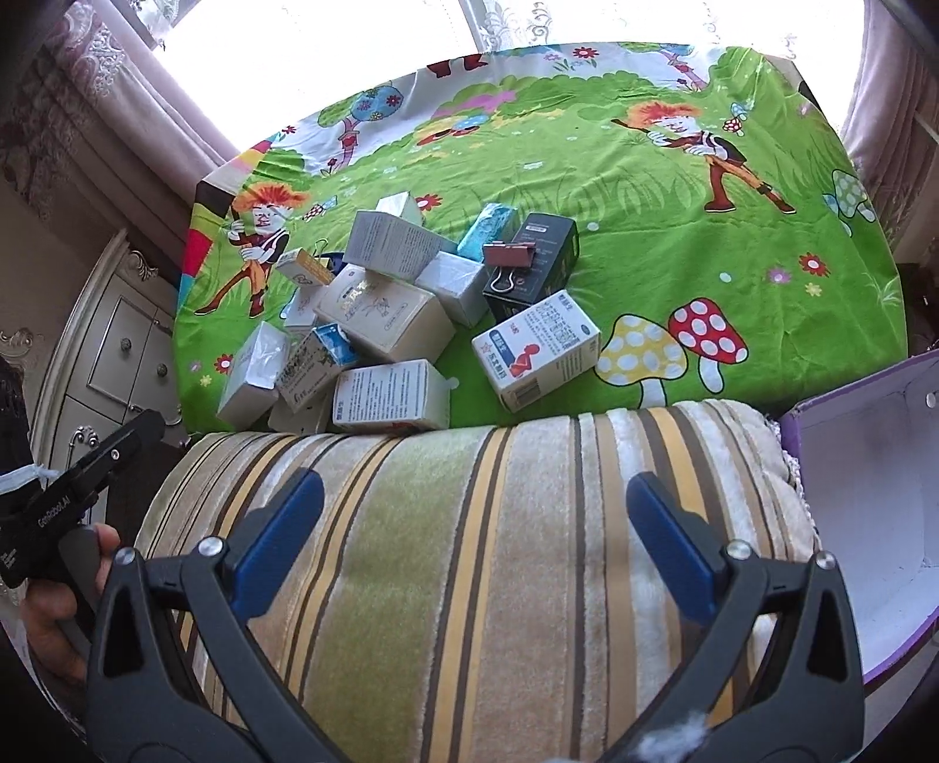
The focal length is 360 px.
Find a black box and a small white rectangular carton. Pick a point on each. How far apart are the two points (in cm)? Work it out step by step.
Black box: at (556, 239), depth ~ 23.8 cm
Small white rectangular carton: at (536, 351), depth ~ 20.4 cm
Gap across the image ~ 8.3 cm
Depth gap = 23.8 - 20.4 = 3.4 cm
Total distance = sqrt(gap across the image**2 + depth gap**2) = sqrt(8.3**2 + 3.4**2) = 9.0 cm
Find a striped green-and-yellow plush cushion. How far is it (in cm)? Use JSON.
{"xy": [474, 600], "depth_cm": 10.9}
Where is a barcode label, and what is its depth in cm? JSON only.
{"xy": [529, 390], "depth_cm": 21.4}
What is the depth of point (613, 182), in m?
0.303
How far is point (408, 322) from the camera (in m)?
0.228
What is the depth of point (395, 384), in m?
0.220
